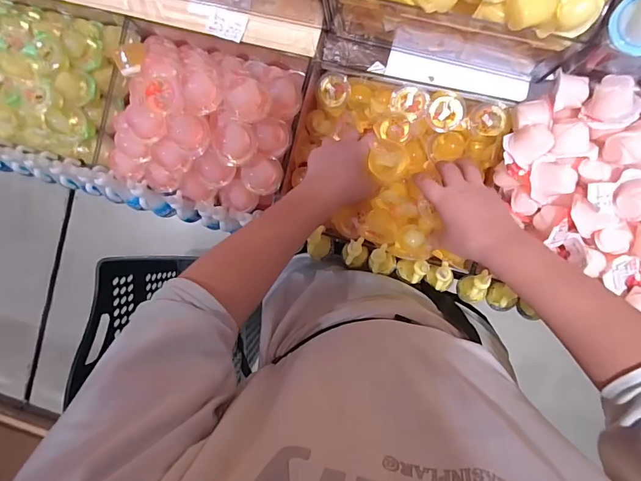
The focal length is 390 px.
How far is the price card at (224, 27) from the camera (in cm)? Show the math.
Edges: (207, 18), (246, 29)
Actual span ≈ 6.0 cm
Span in pixels = √((246 − 207)² + (29 − 18)²) = 41 px
Distance = focal length × actual span / span in pixels = 390 × 6.0 / 41 = 57.1 cm
